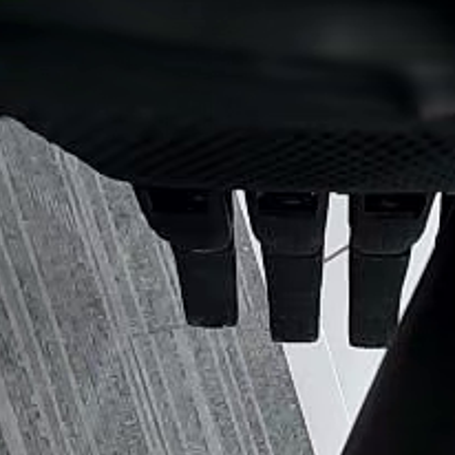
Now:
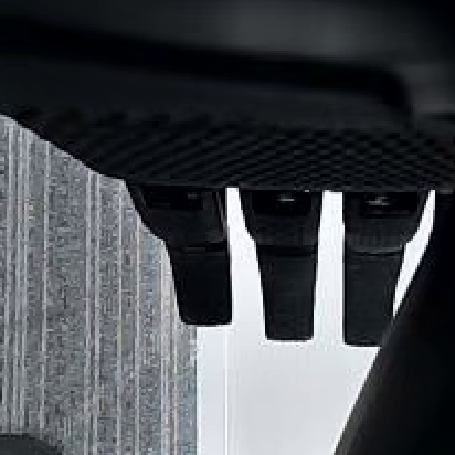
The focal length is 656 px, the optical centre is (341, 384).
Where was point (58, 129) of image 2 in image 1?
on the gripper
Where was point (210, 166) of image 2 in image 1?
on the gripper
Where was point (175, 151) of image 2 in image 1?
on the gripper
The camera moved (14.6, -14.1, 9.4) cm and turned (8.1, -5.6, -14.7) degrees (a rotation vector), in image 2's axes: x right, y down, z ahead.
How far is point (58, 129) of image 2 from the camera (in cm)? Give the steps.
Match in image 1: it moves with the camera, so can't triangulate
Depth by eye ~ 7.0 cm
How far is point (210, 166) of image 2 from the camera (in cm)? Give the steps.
Match in image 1: it moves with the camera, so can't triangulate
Depth by eye ~ 7.8 cm
